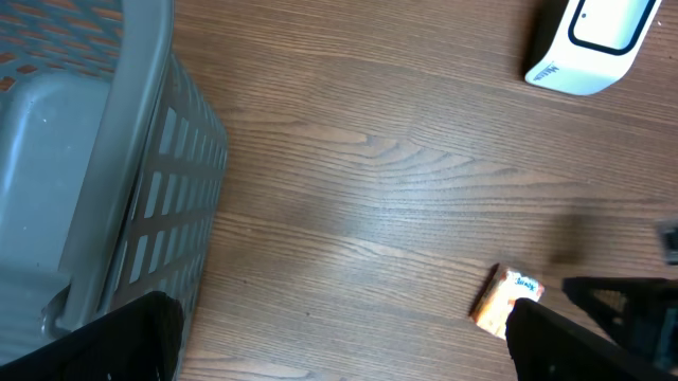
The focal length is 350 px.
Query: What would it take, sideways and vertically, for the arm to point at the grey plastic basket at (113, 133)? Roughly is fine.
Result: Left: 3in, up: 2in.
Query: Question for the scene: gripper goes 0.84in ahead in its facing direction — is the grey plastic basket at (113, 133) still beyond it?
Result: Yes.
